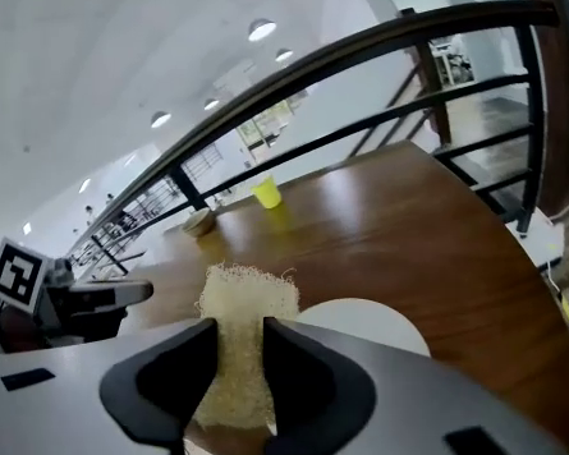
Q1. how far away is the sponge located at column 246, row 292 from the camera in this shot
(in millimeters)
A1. 115 mm

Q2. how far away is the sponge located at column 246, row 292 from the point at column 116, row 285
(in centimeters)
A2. 17.9 cm

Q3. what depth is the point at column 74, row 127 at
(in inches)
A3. 88.0 in

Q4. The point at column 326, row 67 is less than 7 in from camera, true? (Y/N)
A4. N

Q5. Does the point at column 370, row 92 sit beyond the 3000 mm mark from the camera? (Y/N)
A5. N

